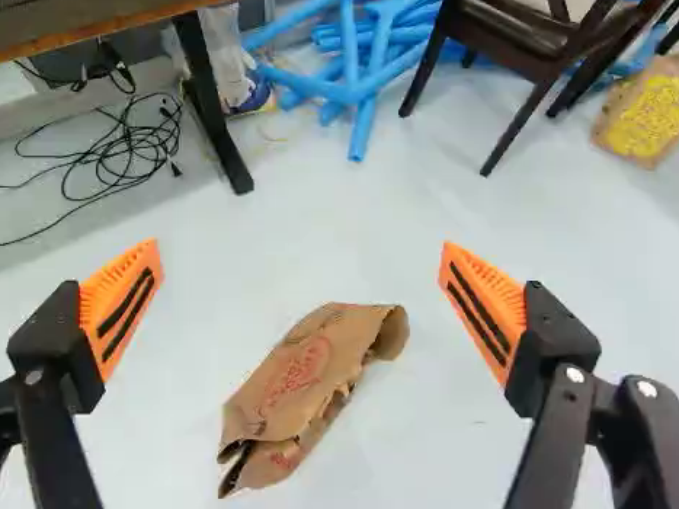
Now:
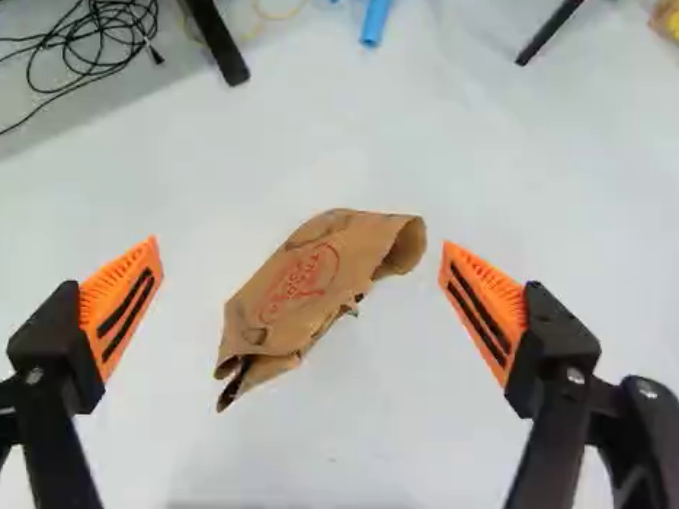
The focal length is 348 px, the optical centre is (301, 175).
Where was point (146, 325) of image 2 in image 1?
[143, 428]
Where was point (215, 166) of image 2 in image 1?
[221, 266]
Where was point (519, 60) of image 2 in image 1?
[482, 172]
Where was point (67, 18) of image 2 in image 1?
[104, 139]
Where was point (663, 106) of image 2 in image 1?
[615, 208]
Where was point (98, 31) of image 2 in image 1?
[128, 150]
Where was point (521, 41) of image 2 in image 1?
[482, 157]
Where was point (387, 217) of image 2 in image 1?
[373, 308]
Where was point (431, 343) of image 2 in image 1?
[430, 447]
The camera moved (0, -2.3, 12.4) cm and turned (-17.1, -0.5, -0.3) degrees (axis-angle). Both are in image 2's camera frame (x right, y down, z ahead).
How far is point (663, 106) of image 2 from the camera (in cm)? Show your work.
Match in image 1: (615, 208)
Lens distortion: too large to triangulate
Depth ≈ 95.0 cm
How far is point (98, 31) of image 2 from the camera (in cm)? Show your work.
Match in image 1: (128, 150)
Lens distortion: small
With the camera's turn undone = (128, 150) rotated by (17.1, 0.5, 0.3) degrees = (120, 39)
Shift in x = 120 − 98 = 22 px
Pixels from centre = 120 − 301 = -181 px
Depth = (focal length × move right − pixels from centre × move ahead) ÷ shift = (348 × 0 − (-181) × 12.4) ÷ 22 = (0 − (-2244.4)) ÷ 22 = 2244.4 ÷ 22 = 102.0 cm
